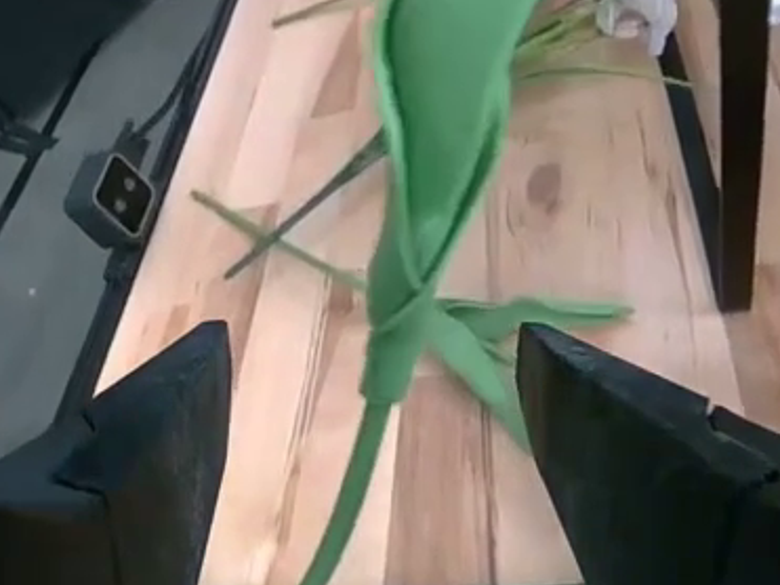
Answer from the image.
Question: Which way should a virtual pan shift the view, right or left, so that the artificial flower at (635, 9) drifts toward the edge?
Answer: Left.

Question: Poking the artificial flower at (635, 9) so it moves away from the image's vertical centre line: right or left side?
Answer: Left.

